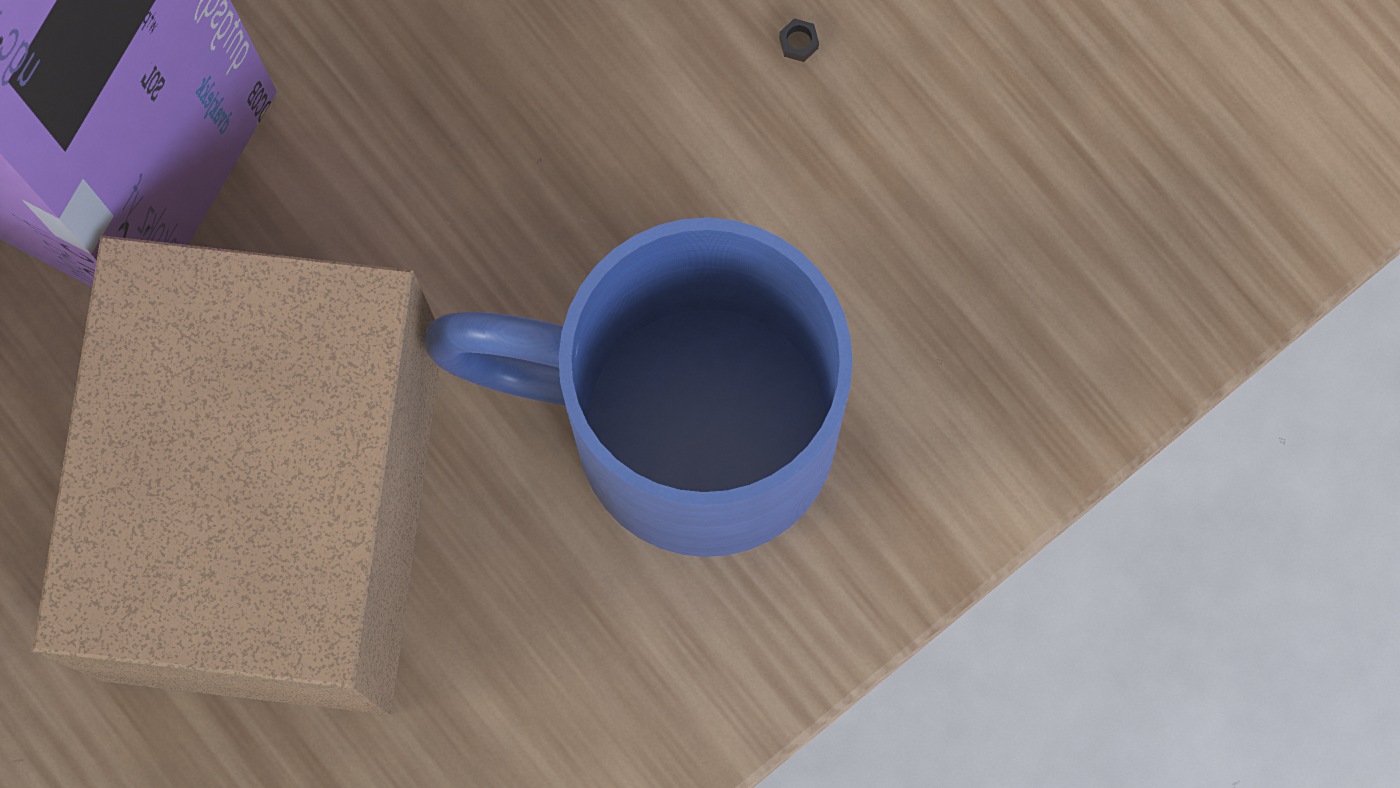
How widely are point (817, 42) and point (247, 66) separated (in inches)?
5.98

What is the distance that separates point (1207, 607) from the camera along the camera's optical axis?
1388 millimetres

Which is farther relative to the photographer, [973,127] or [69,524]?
[973,127]

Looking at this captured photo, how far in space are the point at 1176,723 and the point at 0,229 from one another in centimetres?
81.8

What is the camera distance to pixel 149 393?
2.115 ft

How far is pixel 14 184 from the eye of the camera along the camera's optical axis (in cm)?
61.1

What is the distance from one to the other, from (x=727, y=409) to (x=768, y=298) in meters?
0.04

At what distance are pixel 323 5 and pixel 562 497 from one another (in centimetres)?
15.1

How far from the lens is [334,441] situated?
642 millimetres

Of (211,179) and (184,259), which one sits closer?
(184,259)

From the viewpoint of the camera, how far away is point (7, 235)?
2.336 ft

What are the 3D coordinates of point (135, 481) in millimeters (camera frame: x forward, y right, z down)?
(640, -132, 21)

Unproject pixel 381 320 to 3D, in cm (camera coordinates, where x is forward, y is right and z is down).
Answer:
(64.8, -7.6, -1.7)

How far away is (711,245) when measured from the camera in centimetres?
65.5

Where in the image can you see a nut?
[800,27]

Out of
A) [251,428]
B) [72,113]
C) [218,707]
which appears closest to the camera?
[72,113]

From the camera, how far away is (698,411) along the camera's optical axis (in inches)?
28.17

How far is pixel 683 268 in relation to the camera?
0.68m
